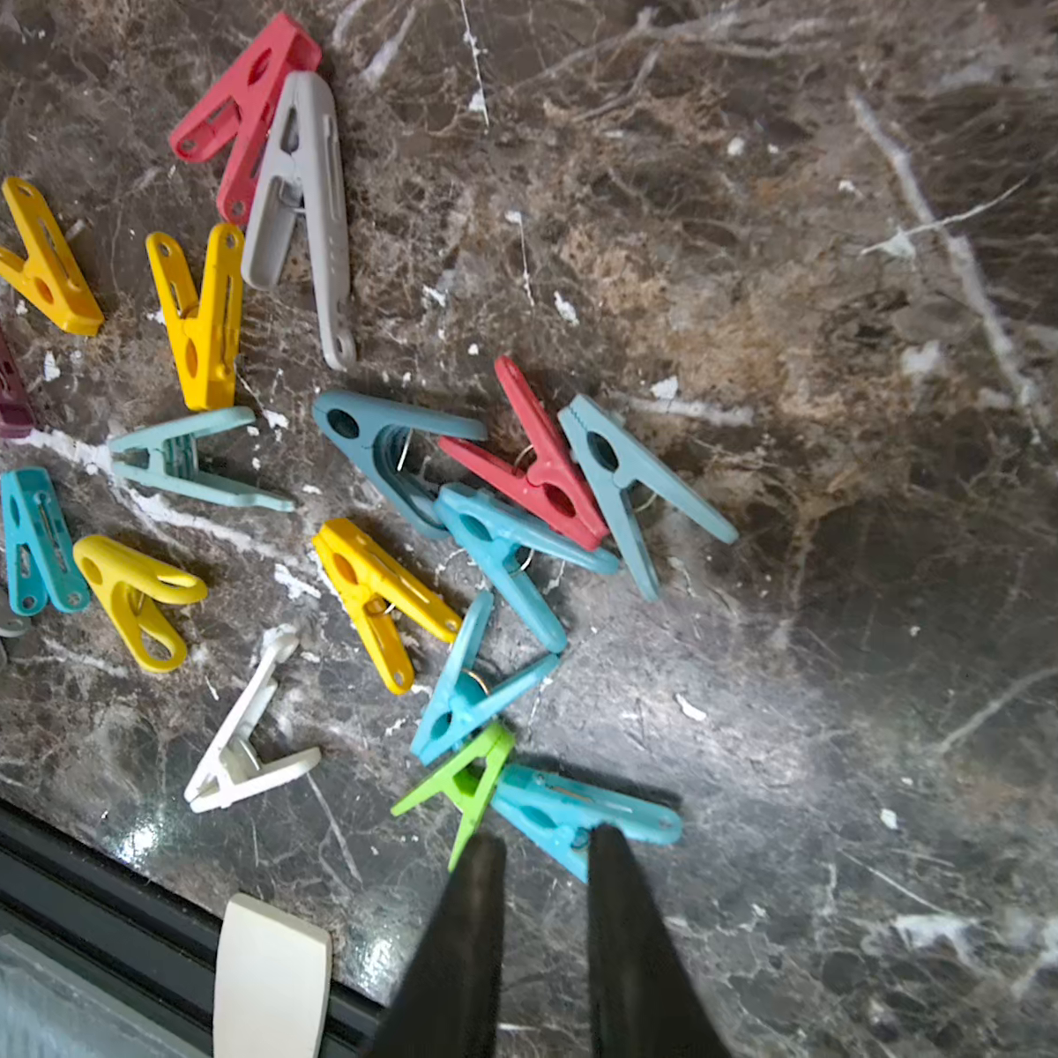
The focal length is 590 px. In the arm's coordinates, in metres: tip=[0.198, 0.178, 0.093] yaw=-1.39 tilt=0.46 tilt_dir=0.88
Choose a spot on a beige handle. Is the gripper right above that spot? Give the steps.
Beige handle: at (271, 979)
Spot straight below the gripper: (546, 864)
Error right in the picture ≈ -0.138 m
Error up in the picture ≈ -0.130 m
Picture right, in the arm's axes = (cos(yaw), sin(yaw)) = (cos(-1.39), sin(-1.39)) = (0.180, -0.984)
Picture up, in the arm's axes = (-sin(yaw), cos(yaw)) = (0.984, 0.180)
Move = error right × picture right + error up × picture up = -0.138 × (0.180, -0.984) + (-0.130) × (0.984, 0.180) = (-0.153, 0.112) m
New position = tip + move = (0.198, 0.178) + (-0.153, 0.112) = (0.045, 0.290) m
Length of the move = √((-0.153)² + 0.112²) = 0.190 m
Lined up (within 0.02 m)? 0.190 ≥ 0.02, so no
